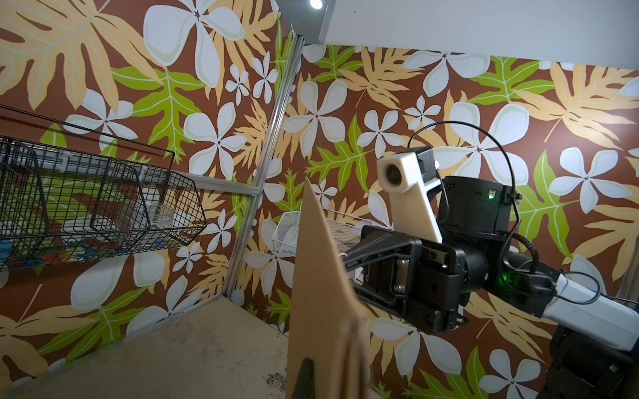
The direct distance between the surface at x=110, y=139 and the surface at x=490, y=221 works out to 60.1 centimetres.
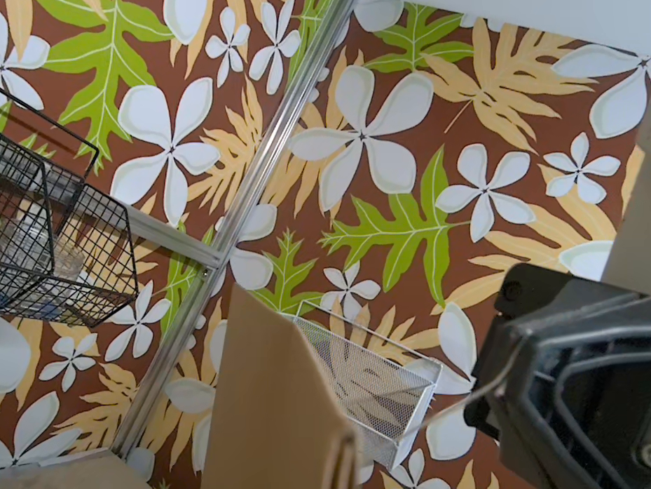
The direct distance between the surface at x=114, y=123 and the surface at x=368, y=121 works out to 44.2 centimetres.
